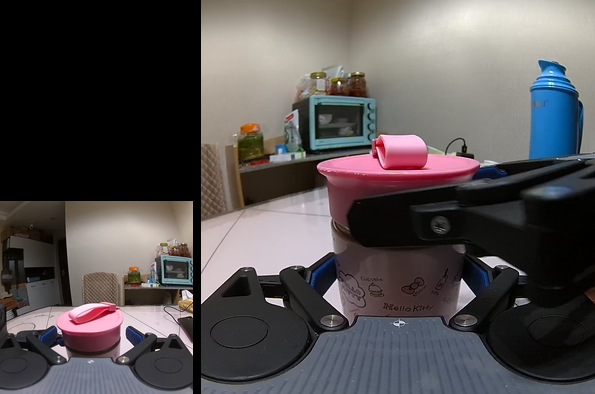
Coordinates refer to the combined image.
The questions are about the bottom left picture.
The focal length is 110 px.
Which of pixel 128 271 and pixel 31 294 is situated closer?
pixel 128 271

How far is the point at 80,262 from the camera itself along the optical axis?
1.469 m

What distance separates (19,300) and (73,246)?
5.345 feet

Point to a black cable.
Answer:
(171, 315)

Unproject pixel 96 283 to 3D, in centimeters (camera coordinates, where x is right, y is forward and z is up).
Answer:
(0.0, 131.7, 16.9)

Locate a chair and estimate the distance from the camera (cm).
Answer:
[100, 288], 131.0 cm

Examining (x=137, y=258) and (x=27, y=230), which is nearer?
(x=137, y=258)

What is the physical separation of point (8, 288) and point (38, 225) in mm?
1675

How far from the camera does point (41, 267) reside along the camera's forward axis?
2539 millimetres

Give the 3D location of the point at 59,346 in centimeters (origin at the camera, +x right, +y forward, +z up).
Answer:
(-11.3, 30.2, -15.2)

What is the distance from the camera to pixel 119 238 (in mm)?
1264

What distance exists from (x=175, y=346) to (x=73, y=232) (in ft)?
5.537

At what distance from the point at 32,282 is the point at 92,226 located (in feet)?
6.013

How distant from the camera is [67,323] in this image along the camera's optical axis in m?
0.127

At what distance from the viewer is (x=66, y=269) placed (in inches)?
124.54

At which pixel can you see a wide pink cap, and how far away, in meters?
[90, 328], 0.117 meters

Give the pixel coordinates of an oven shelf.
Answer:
(160, 288)

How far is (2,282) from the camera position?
168.8cm

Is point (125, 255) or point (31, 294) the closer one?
point (125, 255)

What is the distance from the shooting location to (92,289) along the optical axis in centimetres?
133.0

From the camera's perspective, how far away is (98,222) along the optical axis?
49.99 inches
